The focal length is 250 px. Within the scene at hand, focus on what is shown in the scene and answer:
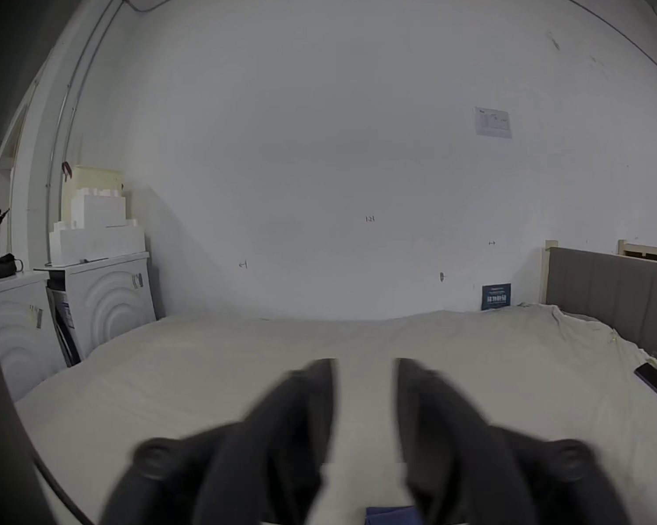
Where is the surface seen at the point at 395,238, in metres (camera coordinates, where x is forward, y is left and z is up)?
(1.108, -0.304, 0.111)

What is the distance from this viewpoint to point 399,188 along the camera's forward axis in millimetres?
1074

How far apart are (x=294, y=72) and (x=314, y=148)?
47.2cm

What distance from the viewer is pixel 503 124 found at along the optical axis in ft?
3.070

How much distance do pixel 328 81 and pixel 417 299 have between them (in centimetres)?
118.5

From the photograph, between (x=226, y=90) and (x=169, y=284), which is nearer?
(x=226, y=90)

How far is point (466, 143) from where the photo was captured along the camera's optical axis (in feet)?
3.247

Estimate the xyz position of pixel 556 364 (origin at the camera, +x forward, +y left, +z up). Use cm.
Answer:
(47.4, -64.4, -31.3)

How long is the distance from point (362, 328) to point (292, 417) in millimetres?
967

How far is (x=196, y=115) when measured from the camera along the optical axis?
1.169 metres

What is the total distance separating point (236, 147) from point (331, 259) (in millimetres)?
763

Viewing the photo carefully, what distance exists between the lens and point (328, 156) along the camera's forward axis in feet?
3.613

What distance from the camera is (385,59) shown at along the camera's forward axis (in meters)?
0.979

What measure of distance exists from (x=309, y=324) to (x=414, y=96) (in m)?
1.202

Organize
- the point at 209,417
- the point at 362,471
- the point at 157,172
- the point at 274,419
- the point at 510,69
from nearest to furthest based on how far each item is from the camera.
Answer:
the point at 274,419 → the point at 362,471 → the point at 209,417 → the point at 510,69 → the point at 157,172

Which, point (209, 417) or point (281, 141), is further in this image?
point (281, 141)

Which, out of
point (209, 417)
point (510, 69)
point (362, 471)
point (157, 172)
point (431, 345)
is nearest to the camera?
point (362, 471)

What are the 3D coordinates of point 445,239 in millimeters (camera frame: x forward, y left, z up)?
(1072, -543, 108)

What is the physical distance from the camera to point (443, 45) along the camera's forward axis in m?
0.909

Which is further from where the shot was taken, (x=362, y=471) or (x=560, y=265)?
(x=560, y=265)

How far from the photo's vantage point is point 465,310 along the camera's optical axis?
1097mm

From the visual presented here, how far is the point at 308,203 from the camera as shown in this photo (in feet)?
3.760

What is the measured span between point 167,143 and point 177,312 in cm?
102.0
